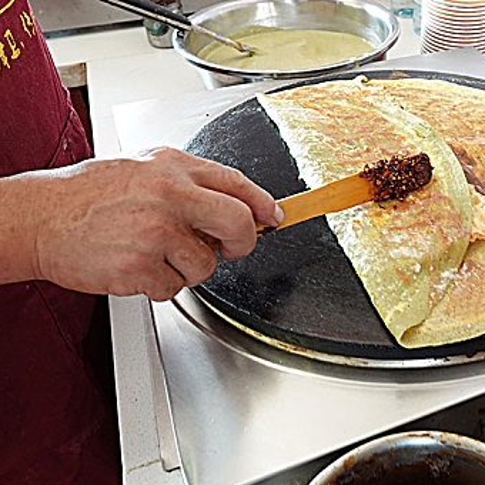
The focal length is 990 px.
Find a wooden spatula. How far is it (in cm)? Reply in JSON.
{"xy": [351, 190], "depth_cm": 86.6}
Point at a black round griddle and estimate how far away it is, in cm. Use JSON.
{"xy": [323, 271], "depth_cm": 83.8}
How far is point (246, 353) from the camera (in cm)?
80.8
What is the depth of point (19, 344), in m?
0.930
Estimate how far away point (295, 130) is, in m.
0.983
